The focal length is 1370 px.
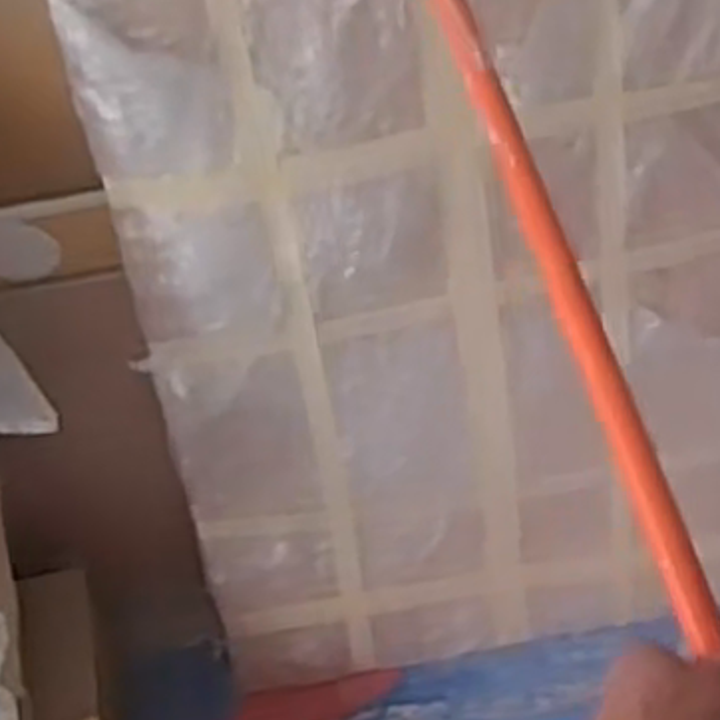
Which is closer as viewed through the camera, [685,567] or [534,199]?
[685,567]

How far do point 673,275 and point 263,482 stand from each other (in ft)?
1.499

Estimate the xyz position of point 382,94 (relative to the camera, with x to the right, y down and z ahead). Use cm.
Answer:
(2.0, -22.1, 115.4)

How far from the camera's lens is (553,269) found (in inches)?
28.19

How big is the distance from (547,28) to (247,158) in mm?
271

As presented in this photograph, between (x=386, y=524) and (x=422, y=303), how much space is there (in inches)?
11.35

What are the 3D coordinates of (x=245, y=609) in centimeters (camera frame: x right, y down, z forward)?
(-12.6, 27.7, 150.6)

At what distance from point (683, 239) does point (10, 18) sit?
2.068 feet

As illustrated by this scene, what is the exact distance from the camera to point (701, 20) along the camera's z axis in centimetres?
115.8

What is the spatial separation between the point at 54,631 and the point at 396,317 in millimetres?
484

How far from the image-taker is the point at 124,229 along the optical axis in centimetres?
120.9

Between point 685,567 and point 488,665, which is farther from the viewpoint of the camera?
point 488,665

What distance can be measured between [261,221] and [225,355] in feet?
0.490

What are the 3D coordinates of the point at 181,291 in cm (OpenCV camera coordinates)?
(-16.0, -6.1, 124.0)

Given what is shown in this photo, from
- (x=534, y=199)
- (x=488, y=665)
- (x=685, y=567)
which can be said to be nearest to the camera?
(x=685, y=567)

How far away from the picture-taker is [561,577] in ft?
4.994

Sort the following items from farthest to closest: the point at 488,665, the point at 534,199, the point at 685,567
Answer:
1. the point at 488,665
2. the point at 534,199
3. the point at 685,567

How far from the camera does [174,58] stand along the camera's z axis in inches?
43.75

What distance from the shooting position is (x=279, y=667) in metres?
1.550

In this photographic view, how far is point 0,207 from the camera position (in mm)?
1273

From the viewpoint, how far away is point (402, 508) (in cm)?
144.3

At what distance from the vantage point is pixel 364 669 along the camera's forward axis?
1.566 metres

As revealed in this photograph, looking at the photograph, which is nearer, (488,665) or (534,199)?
(534,199)
